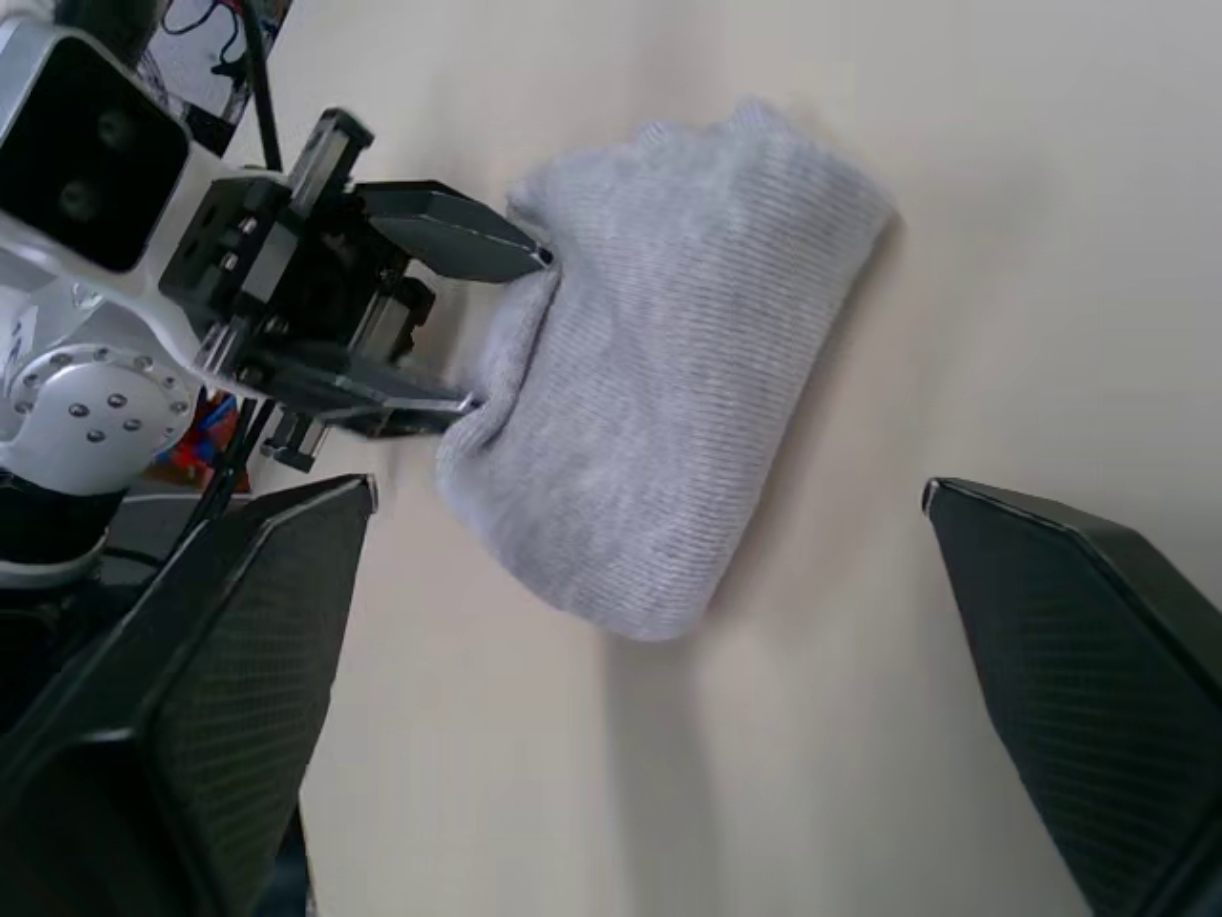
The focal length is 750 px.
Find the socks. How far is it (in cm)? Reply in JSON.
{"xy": [669, 365], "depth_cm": 13.0}
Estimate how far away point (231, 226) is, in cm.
20.2
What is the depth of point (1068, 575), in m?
0.07
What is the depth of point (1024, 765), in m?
0.08
